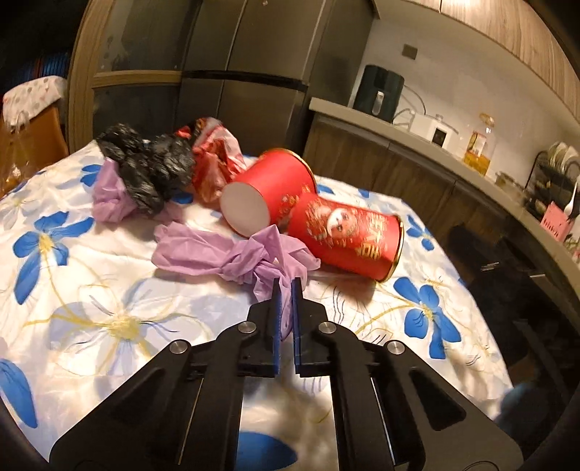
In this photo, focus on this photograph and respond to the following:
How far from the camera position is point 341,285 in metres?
0.174

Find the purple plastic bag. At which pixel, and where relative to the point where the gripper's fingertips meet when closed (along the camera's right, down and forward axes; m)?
[239,255], offset (-0.028, -0.020, -0.001)

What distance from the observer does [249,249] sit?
0.415ft

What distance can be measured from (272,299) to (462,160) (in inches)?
49.93

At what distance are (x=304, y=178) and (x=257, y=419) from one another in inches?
7.95

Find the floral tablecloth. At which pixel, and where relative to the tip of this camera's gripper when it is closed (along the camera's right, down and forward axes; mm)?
(109, 319), offset (-108, 19, -38)

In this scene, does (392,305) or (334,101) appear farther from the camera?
(334,101)

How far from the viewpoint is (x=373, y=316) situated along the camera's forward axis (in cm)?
15.4

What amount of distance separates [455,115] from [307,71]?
0.942 m

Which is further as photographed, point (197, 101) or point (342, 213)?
point (197, 101)

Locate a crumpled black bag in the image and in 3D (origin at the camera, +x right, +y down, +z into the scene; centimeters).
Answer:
(152, 167), at (-10.8, -5.1, 14.8)

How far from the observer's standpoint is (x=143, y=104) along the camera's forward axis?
0.823 m

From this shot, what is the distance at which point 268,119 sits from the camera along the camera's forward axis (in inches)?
29.79

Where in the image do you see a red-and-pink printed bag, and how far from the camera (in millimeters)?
(214, 159), 189 millimeters

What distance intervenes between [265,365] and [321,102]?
34.37 inches

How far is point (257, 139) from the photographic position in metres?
0.815

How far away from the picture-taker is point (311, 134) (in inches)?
32.84

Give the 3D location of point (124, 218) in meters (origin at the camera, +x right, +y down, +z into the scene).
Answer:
(-0.152, -0.012, 0.165)

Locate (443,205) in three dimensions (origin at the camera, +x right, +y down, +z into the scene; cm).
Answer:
(59.3, -9.4, 68.5)

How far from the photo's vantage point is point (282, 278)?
12.0 centimetres

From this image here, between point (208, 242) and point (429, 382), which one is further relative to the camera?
point (208, 242)
